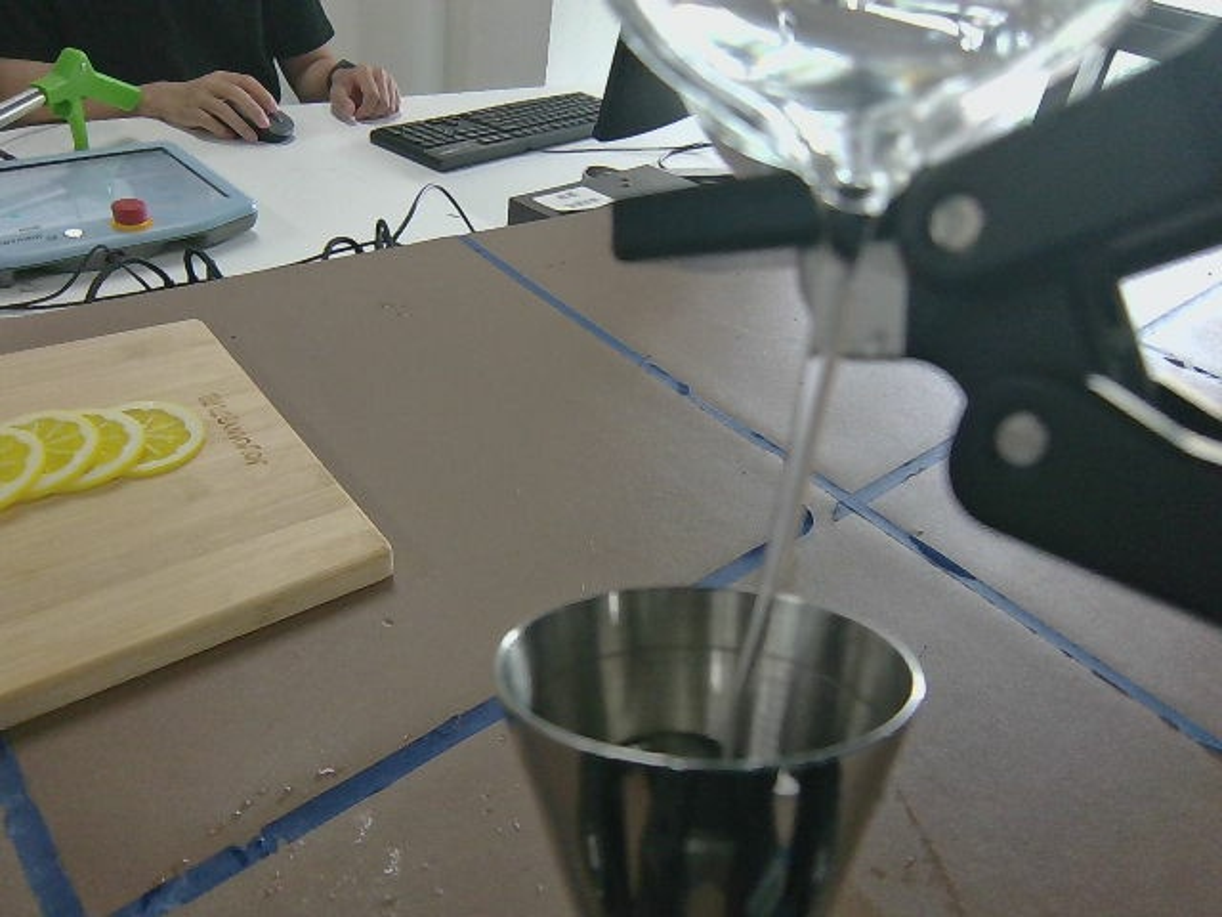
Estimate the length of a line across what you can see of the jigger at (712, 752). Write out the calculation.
Real span: about 7.7 cm
Opposite edges: (520, 752), (894, 752)
Span in pixels = 894 - 520 = 374 px
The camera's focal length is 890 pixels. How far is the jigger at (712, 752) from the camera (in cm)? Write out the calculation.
Distance = focal length * real span / span in pixels = 890 * 7.7 / 374 = 18.3 cm
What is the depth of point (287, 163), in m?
1.083
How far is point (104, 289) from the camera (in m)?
0.780
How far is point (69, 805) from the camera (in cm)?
29.6
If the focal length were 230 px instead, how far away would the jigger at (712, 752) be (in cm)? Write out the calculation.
Distance = focal length * real span / span in pixels = 230 * 7.7 / 374 = 4.7 cm
